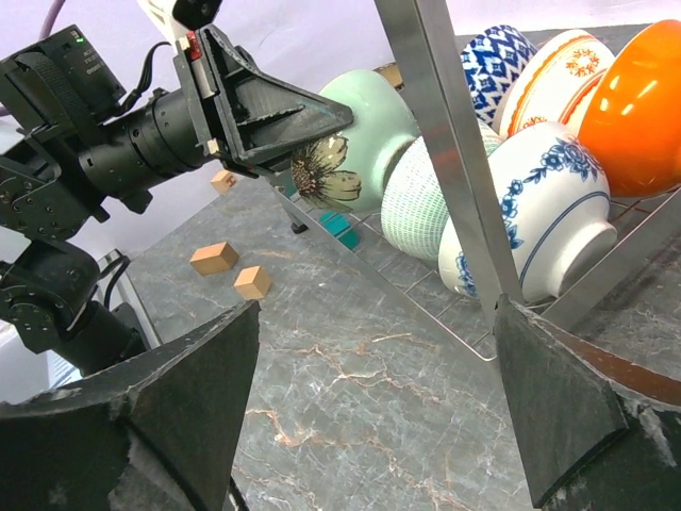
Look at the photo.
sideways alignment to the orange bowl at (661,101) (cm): right by 16.1
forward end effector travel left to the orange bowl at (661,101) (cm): 15.1
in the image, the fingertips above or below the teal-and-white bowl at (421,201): below
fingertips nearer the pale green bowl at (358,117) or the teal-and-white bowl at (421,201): teal-and-white bowl
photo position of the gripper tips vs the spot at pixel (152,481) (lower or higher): higher
